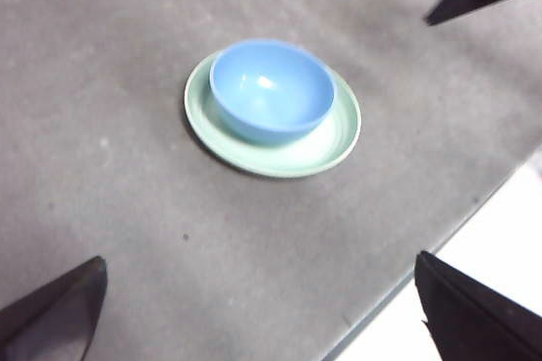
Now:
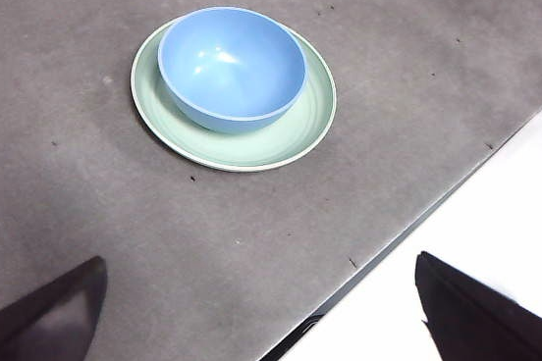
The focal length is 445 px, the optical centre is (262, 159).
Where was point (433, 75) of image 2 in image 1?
[417, 131]
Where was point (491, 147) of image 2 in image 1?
[477, 201]
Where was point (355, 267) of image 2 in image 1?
[349, 325]
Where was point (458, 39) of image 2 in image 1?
[439, 98]
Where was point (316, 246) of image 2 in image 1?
[309, 304]
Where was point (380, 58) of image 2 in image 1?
[366, 116]
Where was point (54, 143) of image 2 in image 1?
[50, 205]
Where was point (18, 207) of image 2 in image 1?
[12, 269]
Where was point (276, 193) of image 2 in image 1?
[268, 250]
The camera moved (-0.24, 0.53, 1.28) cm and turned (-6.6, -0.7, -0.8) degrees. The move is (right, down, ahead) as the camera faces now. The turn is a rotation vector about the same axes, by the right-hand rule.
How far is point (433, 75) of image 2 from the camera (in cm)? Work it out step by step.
Match in image 1: (417, 131)
Lens distortion: small
Corrected for the turn = (417, 131) rotated by (6.6, 0.7, 0.8) degrees = (426, 81)
Shift in x = 426 − 433 = -7 px, too small to triangulate
Depth by eye ≈ 52.7 cm
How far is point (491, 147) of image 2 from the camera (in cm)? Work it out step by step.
Match in image 1: (477, 201)
Lens distortion: small
Corrected for the turn = (477, 201) rotated by (6.6, 0.7, 0.8) degrees = (482, 153)
Shift in x = 482 − 491 = -9 px, too small to triangulate
Depth by eye ≈ 48.3 cm
